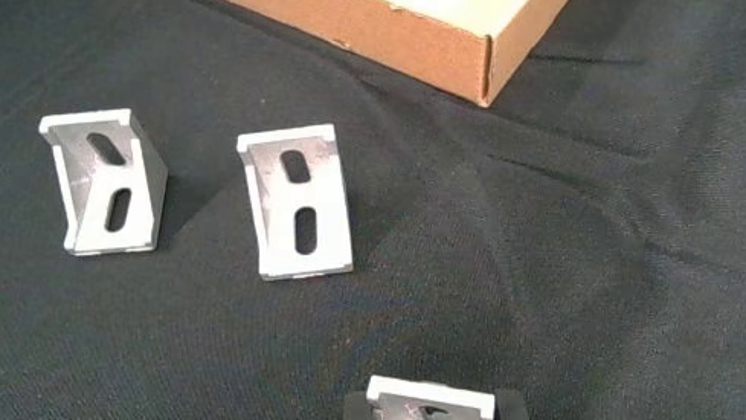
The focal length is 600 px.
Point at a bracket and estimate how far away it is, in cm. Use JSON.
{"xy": [112, 174], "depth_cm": 25.0}
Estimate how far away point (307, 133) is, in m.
0.215
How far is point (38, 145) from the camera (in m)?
0.275
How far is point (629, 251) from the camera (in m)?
0.228
